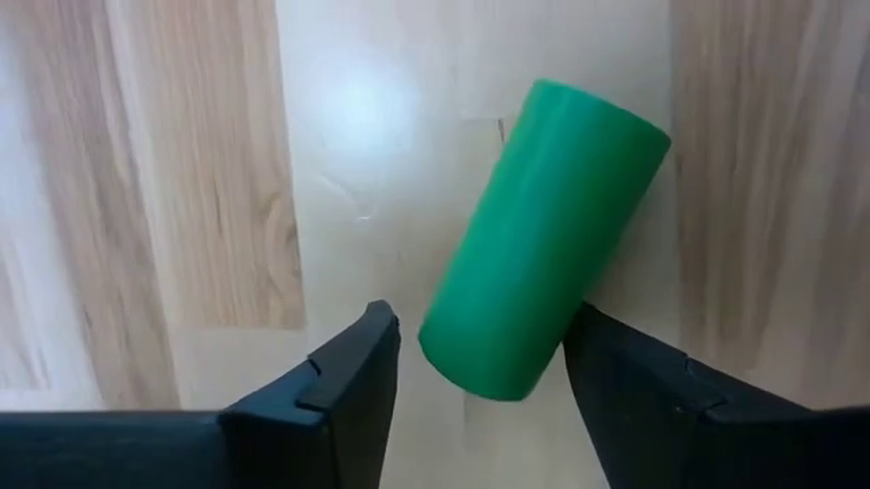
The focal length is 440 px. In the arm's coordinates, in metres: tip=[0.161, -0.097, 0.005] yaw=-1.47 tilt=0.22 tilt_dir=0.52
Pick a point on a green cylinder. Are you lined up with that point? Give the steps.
Green cylinder: at (541, 241)
Where the gripper would land: (480, 325)
Gap right in the picture ≈ 0.011 m
Gap up in the picture ≈ 0.024 m
Picture right, in the arm's axes = (cos(yaw), sin(yaw)) = (cos(-1.47), sin(-1.47)) = (0.101, -0.995)
Picture up, in the arm's axes = (-sin(yaw), cos(yaw)) = (0.995, 0.101)
Move = gap right · picture right + gap up · picture up = 0.011 · (0.101, -0.995) + 0.024 · (0.995, 0.101) = (0.025, -0.009) m
New position = tip + move = (0.161, -0.097) + (0.025, -0.009) = (0.186, -0.106) m
Distance to move = √(0.025² + (-0.009)²) = 0.027 m
Lined up (within 0.02 m)? 0.027 ≥ 0.02, so no
